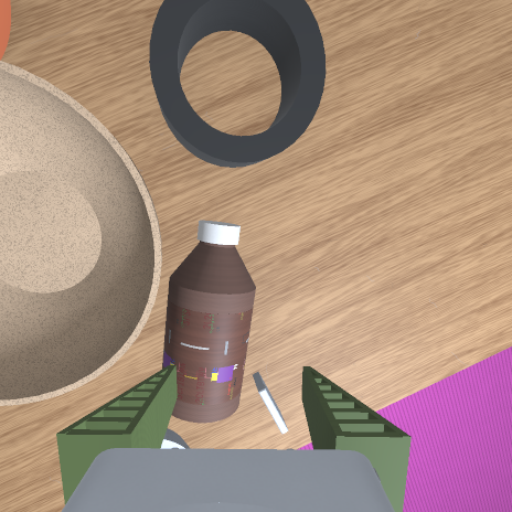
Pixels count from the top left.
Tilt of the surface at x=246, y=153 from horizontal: 0°
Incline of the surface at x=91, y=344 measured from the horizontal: 63°
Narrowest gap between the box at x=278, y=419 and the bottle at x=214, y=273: 0.6 inches
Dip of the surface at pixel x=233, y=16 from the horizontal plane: 90°
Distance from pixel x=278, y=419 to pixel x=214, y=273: 6.0 inches
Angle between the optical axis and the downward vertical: 15°
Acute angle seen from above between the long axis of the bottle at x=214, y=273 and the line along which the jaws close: 83°
